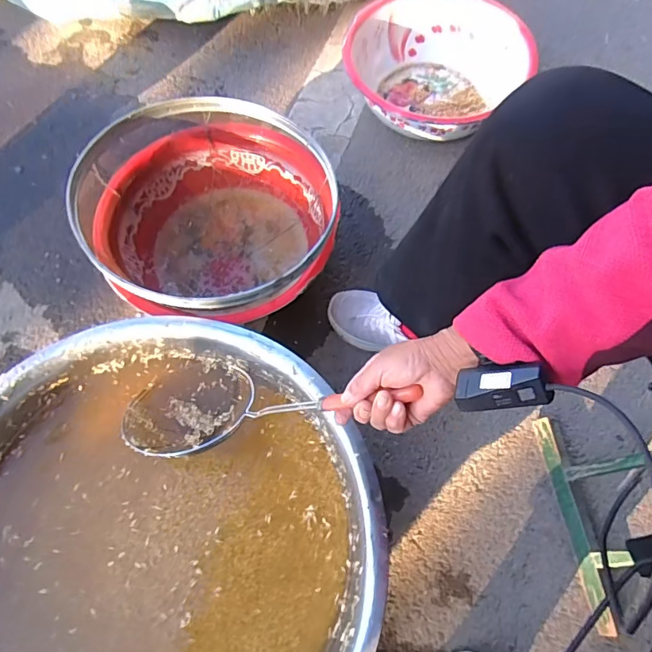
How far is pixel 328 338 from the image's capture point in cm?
78.9

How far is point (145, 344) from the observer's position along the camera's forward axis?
641mm

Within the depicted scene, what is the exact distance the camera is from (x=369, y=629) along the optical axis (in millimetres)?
474

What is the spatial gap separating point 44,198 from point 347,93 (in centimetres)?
63.5

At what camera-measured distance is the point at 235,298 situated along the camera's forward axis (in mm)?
625

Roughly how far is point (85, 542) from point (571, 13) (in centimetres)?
138.1

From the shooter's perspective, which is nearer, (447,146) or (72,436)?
(72,436)

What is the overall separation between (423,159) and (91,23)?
0.814m

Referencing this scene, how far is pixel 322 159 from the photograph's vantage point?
0.754m

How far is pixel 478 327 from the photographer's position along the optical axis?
370 millimetres

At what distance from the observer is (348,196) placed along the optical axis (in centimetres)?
90.3

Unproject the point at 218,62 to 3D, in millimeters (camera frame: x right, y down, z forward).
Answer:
(-230, -566, 1033)

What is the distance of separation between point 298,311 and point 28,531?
49.4 centimetres

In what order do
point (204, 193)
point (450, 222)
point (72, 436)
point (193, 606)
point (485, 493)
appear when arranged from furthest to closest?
point (204, 193) → point (485, 493) → point (72, 436) → point (193, 606) → point (450, 222)

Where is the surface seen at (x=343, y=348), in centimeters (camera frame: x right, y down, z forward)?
(3.1, 4.0, 77.4)

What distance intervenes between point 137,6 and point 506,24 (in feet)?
2.477

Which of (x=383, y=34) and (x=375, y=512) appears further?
(x=383, y=34)

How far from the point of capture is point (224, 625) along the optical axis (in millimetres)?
537

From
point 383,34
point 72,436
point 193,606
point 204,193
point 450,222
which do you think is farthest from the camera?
point 383,34

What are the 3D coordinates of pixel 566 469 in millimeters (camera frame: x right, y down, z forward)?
(357, 213, 658)

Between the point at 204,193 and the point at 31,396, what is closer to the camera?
the point at 31,396

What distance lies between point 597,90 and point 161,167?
26.67 inches

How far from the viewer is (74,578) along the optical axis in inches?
21.67
